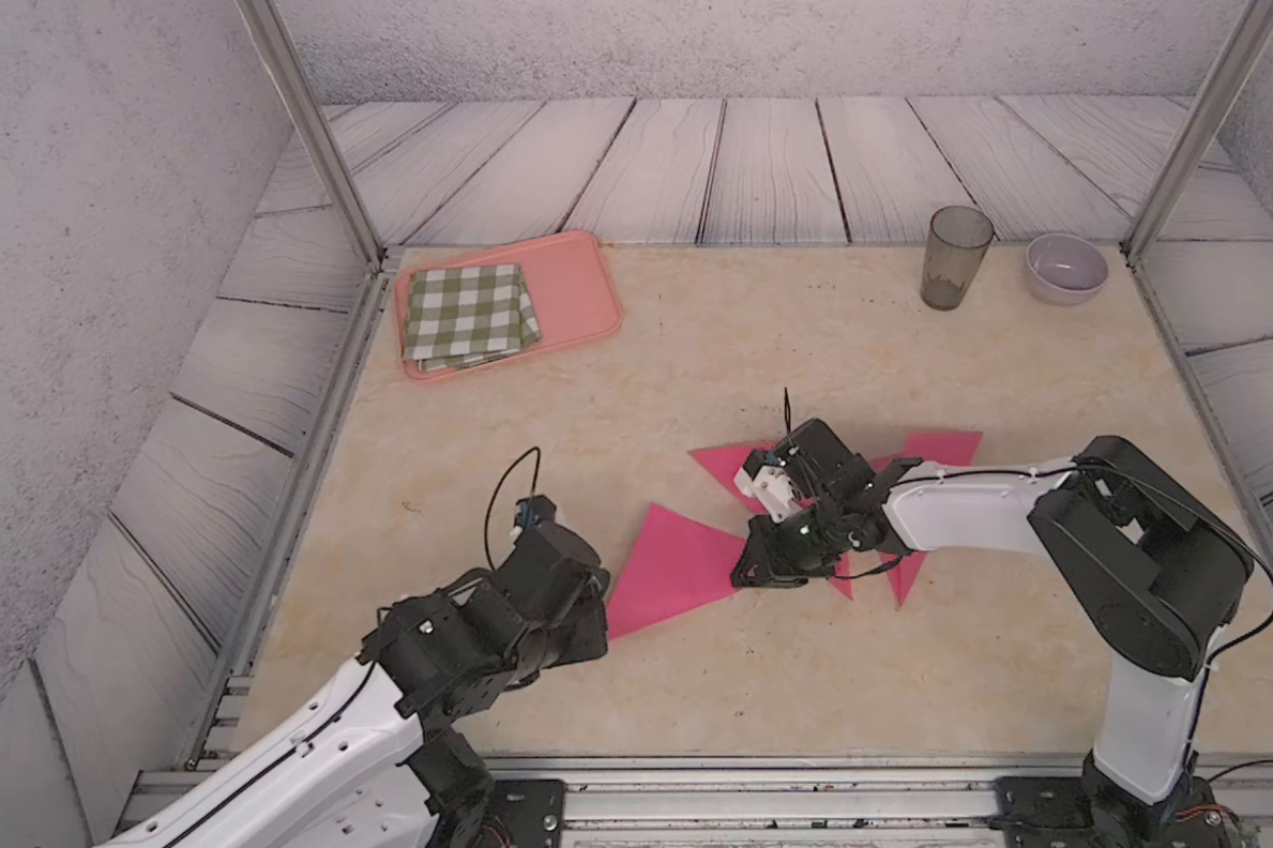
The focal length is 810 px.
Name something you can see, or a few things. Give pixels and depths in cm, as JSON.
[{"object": "lilac bowl", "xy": [1061, 268], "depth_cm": 116.5}, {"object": "green checkered cloth", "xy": [455, 319], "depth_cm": 113.9}, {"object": "pink plastic tray", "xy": [573, 277], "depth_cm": 120.6}, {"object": "grey translucent cup", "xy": [957, 243], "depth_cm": 107.0}, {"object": "front aluminium rail", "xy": [623, 822], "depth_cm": 75.8}]
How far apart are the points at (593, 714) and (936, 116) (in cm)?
85.0
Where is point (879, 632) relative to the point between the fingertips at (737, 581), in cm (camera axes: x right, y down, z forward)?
15.1, 4.2, -3.4
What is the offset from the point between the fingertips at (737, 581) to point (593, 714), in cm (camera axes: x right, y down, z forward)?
-14.7, 10.5, -8.5
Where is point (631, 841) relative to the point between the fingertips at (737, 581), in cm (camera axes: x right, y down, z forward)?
-10.2, 18.2, -16.2
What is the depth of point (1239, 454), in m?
1.049
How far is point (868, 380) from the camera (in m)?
1.082
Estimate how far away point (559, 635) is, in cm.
67.5
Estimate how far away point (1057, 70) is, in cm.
105.3
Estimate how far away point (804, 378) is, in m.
1.089
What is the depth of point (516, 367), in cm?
109.6
